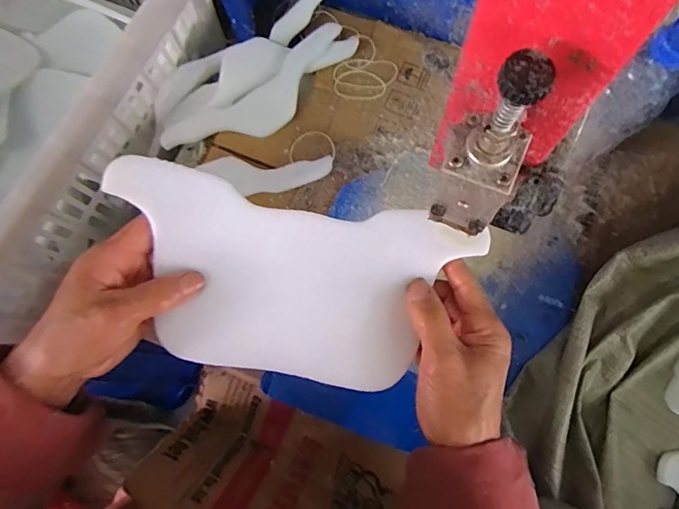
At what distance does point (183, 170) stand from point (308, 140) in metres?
0.272

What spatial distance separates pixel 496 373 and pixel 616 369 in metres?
0.236

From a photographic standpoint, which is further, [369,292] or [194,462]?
[194,462]

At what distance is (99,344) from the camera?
30.3cm

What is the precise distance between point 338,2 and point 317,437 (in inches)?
22.32

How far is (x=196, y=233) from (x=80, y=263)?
75 mm

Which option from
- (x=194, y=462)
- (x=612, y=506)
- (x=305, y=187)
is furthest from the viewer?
(x=305, y=187)

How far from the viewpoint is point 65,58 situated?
636mm

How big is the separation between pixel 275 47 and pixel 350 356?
0.428m

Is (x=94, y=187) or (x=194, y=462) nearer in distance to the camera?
(x=194, y=462)

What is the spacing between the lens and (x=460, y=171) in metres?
0.214

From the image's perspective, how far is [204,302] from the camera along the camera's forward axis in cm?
33.2

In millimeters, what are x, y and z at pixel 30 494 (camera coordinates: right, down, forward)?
(-219, 171, 330)

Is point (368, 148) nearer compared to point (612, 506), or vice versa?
point (612, 506)

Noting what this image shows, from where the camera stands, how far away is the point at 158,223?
0.320m

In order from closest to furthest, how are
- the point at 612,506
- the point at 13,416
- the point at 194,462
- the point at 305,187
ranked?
the point at 13,416, the point at 612,506, the point at 194,462, the point at 305,187

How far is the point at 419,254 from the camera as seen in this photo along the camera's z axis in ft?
1.071

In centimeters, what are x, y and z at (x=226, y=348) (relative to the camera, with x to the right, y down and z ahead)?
(-8.1, 6.8, 33.0)

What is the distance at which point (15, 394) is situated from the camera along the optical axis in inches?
11.75

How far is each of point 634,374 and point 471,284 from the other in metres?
0.256

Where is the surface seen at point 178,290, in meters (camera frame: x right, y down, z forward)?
(-0.112, 0.025, 0.319)

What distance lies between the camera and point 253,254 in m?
0.332

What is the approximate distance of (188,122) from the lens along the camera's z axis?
0.560 m
